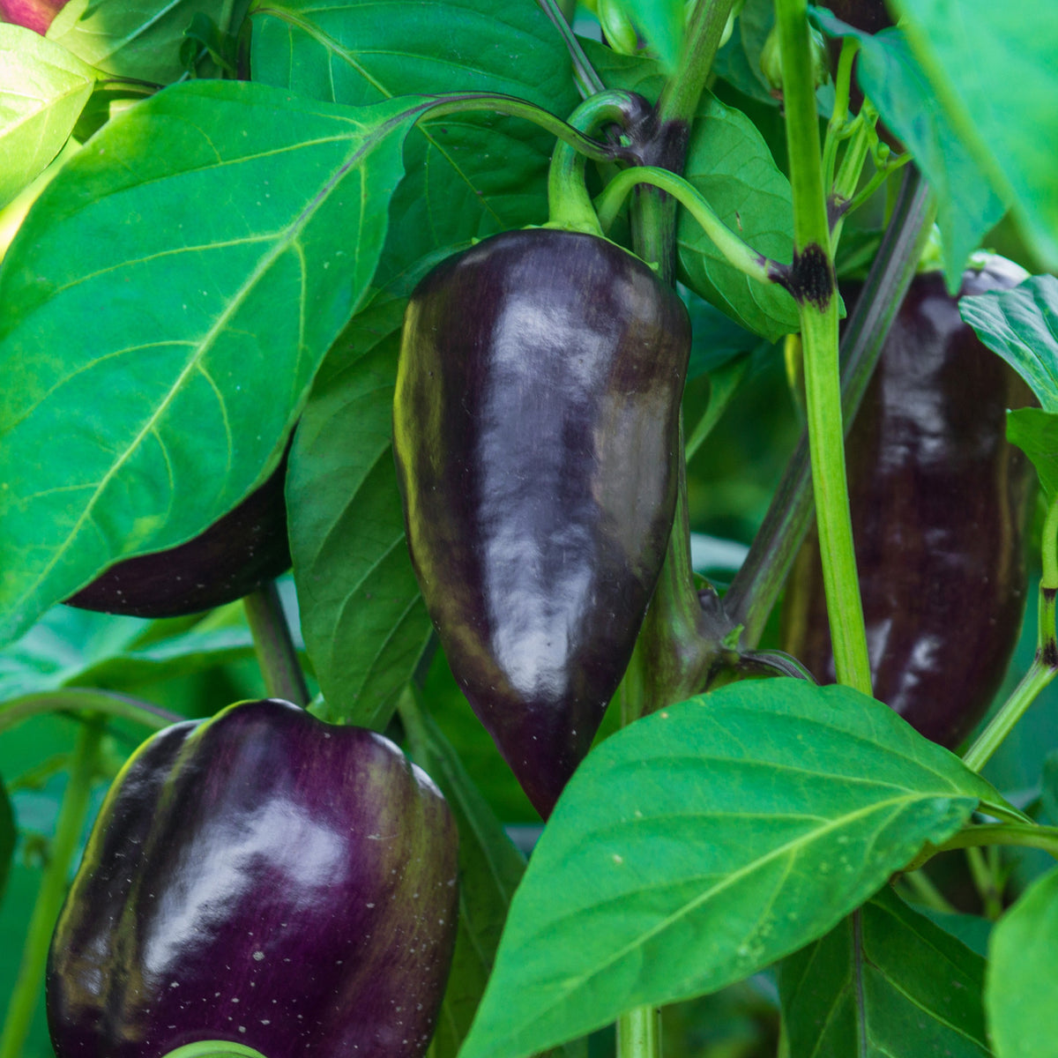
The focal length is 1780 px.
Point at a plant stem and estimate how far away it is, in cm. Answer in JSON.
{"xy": [855, 380], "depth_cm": 40.4}
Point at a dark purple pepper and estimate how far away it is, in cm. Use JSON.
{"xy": [538, 478], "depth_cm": 30.7}
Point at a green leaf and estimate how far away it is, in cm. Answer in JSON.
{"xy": [356, 528], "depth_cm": 36.7}
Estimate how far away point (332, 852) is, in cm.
34.7
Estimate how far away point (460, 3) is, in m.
0.361
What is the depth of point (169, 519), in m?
0.300
